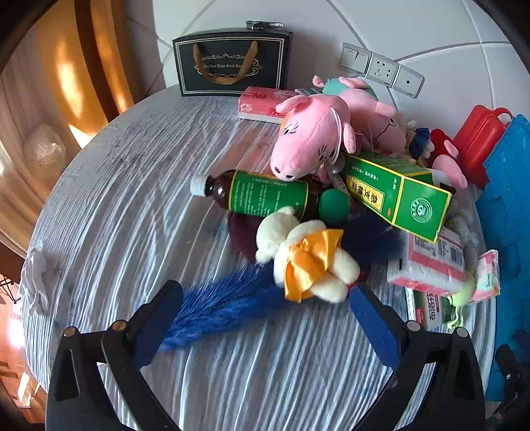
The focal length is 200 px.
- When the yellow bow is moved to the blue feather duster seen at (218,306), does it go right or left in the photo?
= left
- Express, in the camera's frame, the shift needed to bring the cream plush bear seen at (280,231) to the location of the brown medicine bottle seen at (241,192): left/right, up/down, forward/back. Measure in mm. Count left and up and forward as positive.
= +39, +41, +24
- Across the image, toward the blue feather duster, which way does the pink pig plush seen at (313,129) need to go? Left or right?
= left
